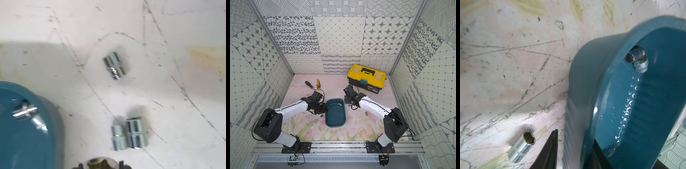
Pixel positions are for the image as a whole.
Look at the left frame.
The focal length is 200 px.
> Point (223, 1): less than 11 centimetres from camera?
No.
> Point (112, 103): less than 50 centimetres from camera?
Yes.
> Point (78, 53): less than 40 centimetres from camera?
Yes.
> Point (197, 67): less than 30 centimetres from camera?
Yes.
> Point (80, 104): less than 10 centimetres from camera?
No.
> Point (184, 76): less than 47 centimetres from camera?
Yes.
